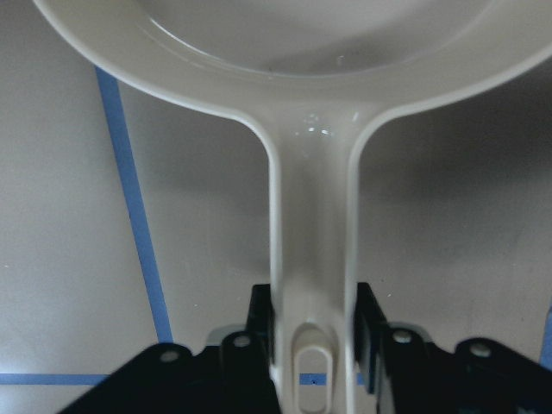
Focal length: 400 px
(1) What depth would a depth sensor at the camera report for the point at 50,339 (cm)? Round it.
Solution: 26 cm
(2) What distance is the point at 392,386 from the camera at (cm)? Round it.
Solution: 9 cm
(3) distance the point at 392,386 and the point at 50,339
Report lengths in cm. Round it.
Solution: 25 cm
(4) I want the one farther from the camera, the point at 342,355 or the point at 190,51.
Solution: the point at 190,51
(5) How far into the scene is the point at 533,181, counting from the camera (cm)? Round it.
Solution: 21 cm
(6) depth from camera for the point at 439,234
Report lengths in cm. Round it.
Solution: 22 cm
